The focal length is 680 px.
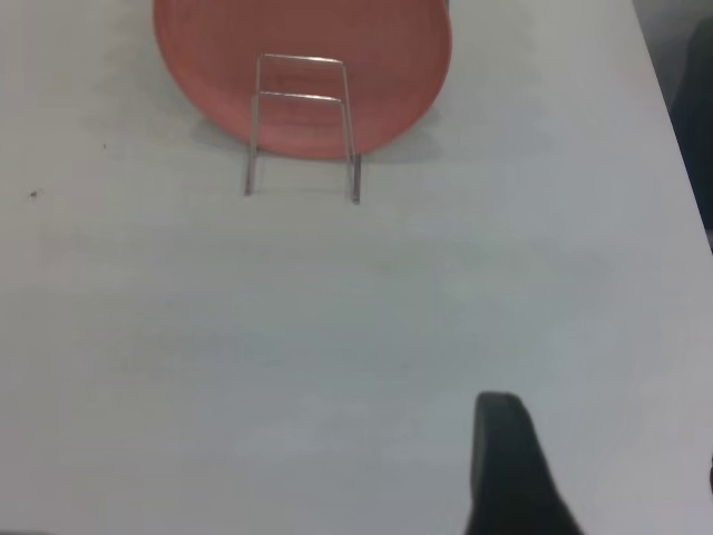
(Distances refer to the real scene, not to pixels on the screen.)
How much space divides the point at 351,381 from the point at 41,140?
0.315 m

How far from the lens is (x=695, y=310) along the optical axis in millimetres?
493

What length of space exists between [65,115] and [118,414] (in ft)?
0.868

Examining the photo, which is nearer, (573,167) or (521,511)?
(521,511)

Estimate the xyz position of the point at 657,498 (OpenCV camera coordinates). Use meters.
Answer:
(0.190, 0.140, 0.423)

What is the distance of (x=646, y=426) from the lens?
44.7 centimetres

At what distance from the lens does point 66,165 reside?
530mm

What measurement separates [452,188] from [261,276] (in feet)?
0.553

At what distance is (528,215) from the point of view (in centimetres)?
52.8

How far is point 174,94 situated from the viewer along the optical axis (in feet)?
1.884

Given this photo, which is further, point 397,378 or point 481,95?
point 481,95

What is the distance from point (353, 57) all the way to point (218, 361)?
257mm

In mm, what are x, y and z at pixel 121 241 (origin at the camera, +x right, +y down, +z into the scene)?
(-167, -23, 498)

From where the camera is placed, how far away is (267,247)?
0.501m

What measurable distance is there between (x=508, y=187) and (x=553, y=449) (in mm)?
210

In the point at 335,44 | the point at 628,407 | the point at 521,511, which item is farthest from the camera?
the point at 335,44

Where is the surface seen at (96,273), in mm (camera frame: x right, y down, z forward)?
(-180, 0, 483)

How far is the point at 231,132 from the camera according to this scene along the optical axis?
0.520m

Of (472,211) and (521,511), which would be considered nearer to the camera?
(521,511)

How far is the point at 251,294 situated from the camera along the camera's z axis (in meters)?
0.481

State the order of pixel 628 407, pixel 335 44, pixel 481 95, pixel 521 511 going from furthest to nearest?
pixel 481 95, pixel 335 44, pixel 628 407, pixel 521 511

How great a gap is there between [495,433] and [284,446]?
337 mm

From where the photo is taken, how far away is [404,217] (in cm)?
52.2
